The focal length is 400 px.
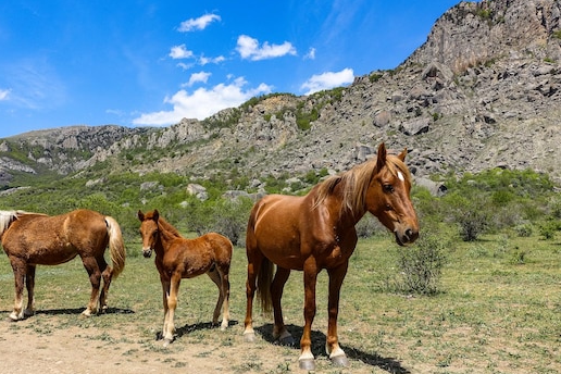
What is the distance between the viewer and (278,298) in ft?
25.8

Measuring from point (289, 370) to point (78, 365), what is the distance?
10.8ft

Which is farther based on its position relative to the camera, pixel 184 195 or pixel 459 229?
pixel 184 195

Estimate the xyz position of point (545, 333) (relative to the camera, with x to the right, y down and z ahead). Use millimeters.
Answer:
(5153, 2858, 8105)

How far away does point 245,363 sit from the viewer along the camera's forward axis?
6.33 m

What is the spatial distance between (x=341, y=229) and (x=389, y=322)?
4080 millimetres

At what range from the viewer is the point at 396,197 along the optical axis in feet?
17.9

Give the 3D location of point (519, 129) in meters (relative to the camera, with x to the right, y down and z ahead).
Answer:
(39.68, -9.50, 69.06)

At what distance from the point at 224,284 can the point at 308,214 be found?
3140 mm

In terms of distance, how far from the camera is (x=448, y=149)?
71901mm

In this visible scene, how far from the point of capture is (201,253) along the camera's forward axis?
8.09 meters

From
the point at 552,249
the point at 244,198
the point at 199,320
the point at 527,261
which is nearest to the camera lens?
the point at 199,320

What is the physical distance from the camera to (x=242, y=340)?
7.57m

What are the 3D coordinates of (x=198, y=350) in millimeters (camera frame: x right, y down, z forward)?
(-1460, 2903, 7000)

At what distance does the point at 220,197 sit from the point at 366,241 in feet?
115

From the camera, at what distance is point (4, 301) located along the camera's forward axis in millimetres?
11412

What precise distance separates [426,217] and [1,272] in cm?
2996

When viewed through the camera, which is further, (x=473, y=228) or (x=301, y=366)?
(x=473, y=228)

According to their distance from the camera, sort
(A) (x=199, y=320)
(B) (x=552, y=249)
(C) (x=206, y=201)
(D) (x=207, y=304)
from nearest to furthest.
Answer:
(A) (x=199, y=320) → (D) (x=207, y=304) → (B) (x=552, y=249) → (C) (x=206, y=201)

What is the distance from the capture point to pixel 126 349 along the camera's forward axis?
6.99 meters

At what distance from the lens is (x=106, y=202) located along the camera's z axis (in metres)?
46.1

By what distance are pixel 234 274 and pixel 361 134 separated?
66.6 metres

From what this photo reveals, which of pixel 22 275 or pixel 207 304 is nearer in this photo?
pixel 22 275
